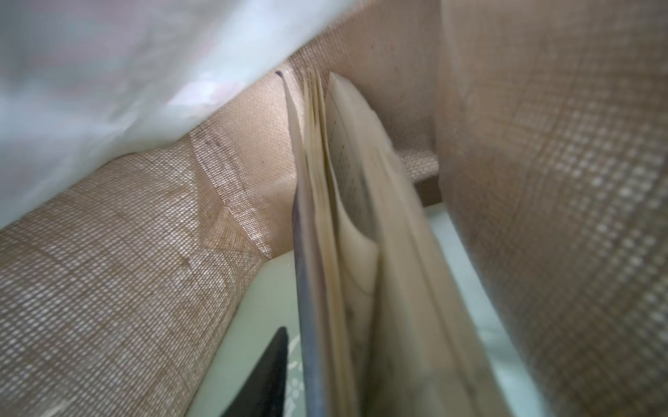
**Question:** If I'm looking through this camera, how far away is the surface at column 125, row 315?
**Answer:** ~0.12 meters

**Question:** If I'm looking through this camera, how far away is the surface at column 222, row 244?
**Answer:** ~0.18 meters

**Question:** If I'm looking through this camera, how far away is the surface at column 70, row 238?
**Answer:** ~0.11 meters

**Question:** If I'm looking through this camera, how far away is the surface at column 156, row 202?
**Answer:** ~0.15 meters

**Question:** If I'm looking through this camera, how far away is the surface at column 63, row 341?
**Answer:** ~0.10 meters

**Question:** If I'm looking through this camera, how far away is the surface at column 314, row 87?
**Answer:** ~0.12 meters

